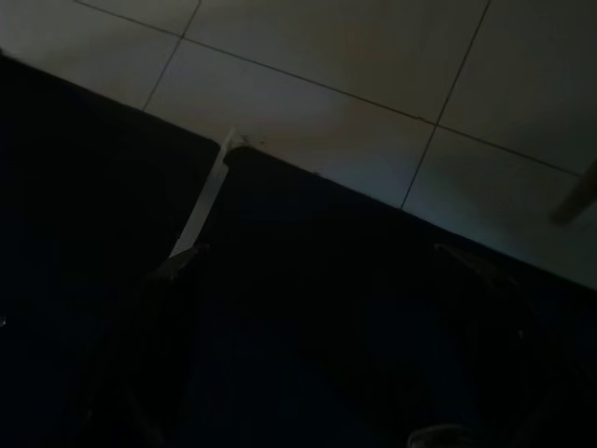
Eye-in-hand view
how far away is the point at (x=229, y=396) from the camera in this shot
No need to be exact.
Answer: About 0.33 m
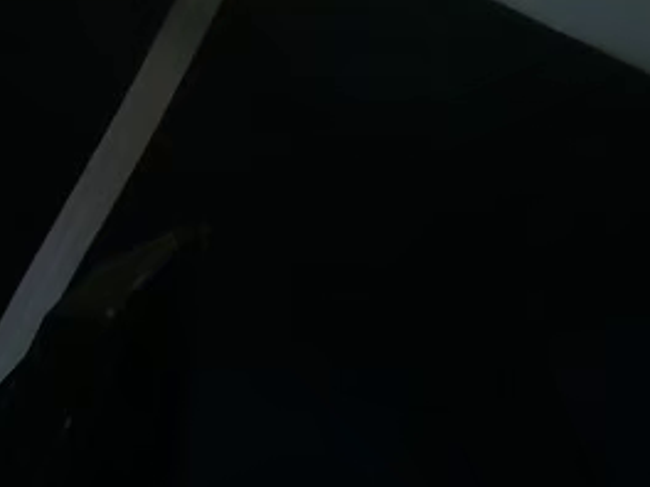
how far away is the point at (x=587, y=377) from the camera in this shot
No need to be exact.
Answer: About 0.33 m
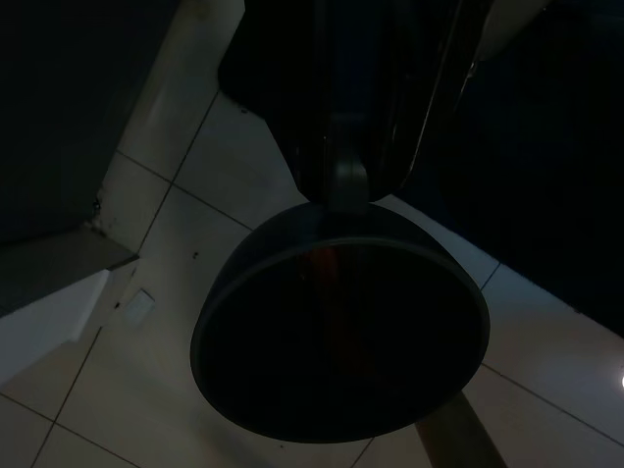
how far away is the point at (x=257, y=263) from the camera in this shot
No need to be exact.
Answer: About 0.08 m
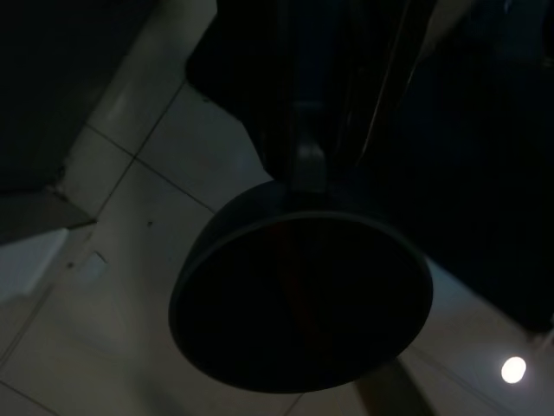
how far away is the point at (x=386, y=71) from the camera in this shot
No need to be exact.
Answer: About 0.06 m
